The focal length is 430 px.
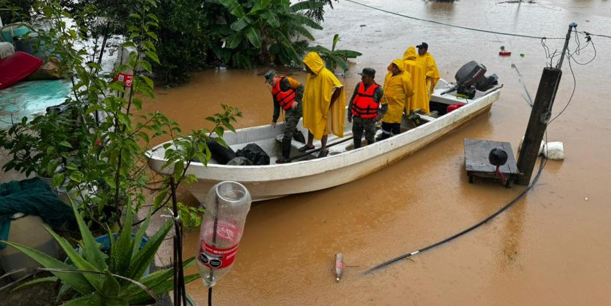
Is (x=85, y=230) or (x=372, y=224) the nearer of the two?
(x=85, y=230)

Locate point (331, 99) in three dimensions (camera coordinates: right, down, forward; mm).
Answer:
(357, -737, 5984)

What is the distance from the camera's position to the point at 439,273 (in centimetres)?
470

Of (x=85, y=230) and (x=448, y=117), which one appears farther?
(x=448, y=117)

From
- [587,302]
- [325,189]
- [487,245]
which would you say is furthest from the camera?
[325,189]

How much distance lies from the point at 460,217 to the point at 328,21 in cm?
1450

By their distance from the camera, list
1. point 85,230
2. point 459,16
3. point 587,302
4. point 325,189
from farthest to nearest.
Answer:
point 459,16
point 325,189
point 587,302
point 85,230

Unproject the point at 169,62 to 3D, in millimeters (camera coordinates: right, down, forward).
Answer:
(-3115, -2074, 9844)

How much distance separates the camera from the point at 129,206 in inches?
105

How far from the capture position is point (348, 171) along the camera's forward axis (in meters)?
5.96

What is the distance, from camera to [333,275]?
15.2 feet

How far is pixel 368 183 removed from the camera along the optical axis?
638 centimetres

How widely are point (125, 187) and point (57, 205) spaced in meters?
0.81

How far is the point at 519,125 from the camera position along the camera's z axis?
860 centimetres

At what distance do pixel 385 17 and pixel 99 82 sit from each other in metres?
18.8

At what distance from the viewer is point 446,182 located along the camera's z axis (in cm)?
655

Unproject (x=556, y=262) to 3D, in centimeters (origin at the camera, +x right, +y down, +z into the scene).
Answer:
(286, 125, 491)

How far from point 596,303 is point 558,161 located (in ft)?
11.0

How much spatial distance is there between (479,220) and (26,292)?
5.00 m

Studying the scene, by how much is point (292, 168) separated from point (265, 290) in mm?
1401

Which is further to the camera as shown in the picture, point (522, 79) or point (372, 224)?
point (522, 79)

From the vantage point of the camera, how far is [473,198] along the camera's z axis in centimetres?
612

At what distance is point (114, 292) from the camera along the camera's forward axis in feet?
7.41
